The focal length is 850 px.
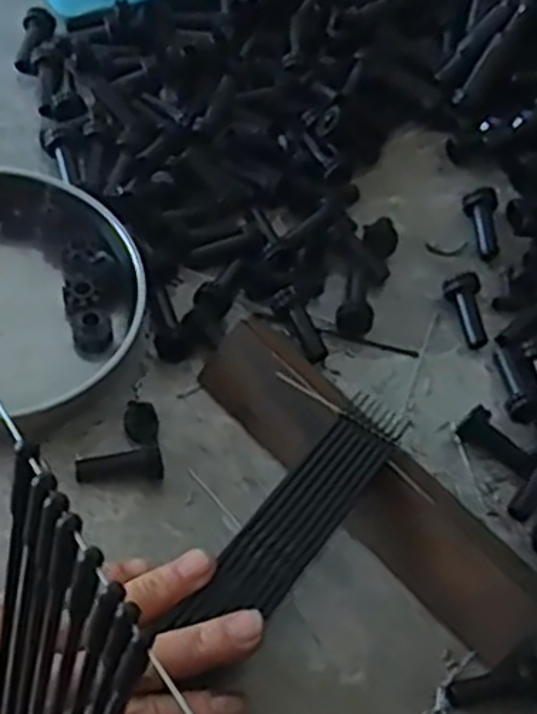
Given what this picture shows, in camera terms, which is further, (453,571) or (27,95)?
(27,95)

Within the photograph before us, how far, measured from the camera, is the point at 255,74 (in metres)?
0.516

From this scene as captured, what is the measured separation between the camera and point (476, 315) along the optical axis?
0.441m

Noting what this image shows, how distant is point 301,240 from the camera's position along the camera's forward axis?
448mm

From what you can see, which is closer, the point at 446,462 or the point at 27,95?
the point at 446,462

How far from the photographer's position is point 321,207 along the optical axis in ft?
1.505

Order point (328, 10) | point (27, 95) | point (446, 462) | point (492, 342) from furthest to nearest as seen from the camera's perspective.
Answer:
point (328, 10) → point (27, 95) → point (492, 342) → point (446, 462)

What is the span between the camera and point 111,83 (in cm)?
48.6

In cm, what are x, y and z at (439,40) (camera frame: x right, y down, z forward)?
(10.8, -19.9, 57.3)

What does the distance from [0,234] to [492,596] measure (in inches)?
11.71

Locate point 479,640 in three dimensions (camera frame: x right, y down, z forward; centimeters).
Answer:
(8.7, 11.8, 34.6)

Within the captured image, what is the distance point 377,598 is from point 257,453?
0.084 meters

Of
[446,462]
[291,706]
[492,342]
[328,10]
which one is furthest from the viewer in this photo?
[328,10]

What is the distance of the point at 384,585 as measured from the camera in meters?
0.359

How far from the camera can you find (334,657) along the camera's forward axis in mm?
340

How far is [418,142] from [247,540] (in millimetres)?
287

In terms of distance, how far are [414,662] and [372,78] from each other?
34.0cm

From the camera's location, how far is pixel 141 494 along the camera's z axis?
36.5cm

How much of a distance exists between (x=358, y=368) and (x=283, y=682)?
16.0 cm

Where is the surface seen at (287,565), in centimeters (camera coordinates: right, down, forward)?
(0.8, 8.5, 33.8)

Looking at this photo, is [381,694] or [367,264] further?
[367,264]

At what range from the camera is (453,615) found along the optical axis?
35.0cm

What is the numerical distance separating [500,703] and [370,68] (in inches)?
14.22
